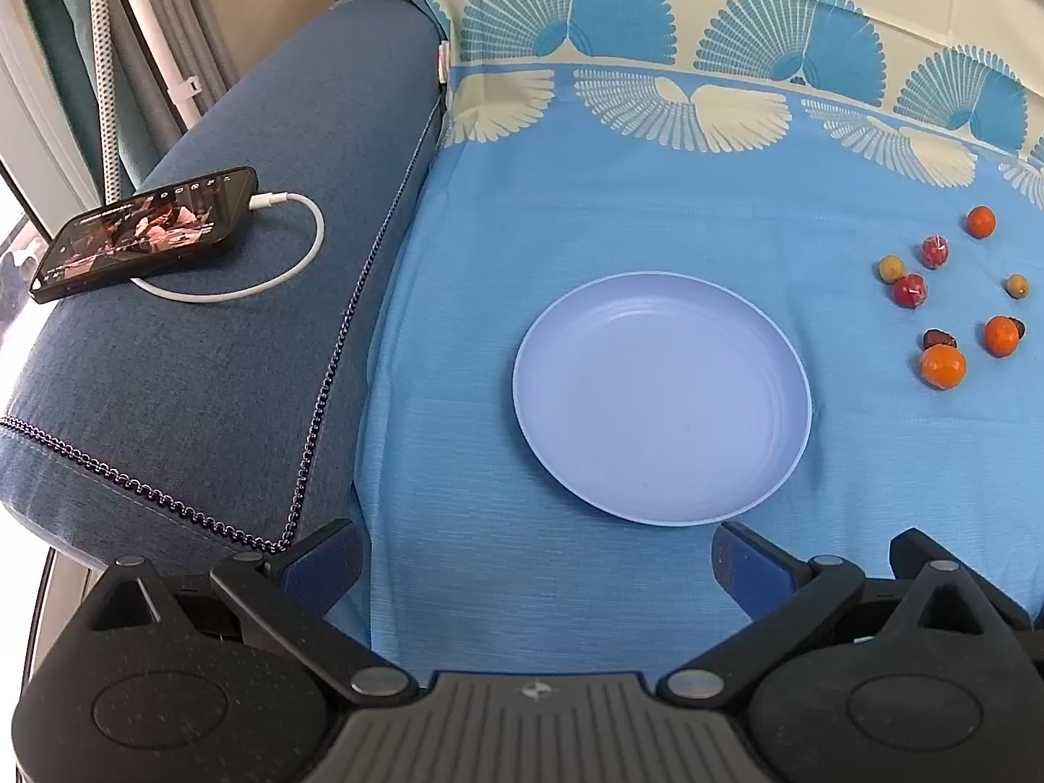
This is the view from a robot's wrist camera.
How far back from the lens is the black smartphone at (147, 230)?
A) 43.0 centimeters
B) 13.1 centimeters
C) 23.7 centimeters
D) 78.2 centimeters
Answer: C
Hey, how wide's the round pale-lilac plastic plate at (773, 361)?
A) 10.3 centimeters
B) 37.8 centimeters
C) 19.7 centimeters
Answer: C
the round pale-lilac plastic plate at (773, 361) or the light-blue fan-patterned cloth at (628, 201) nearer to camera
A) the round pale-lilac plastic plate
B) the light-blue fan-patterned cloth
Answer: A
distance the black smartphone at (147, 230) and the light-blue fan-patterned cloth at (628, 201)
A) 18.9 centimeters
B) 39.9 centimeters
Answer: B
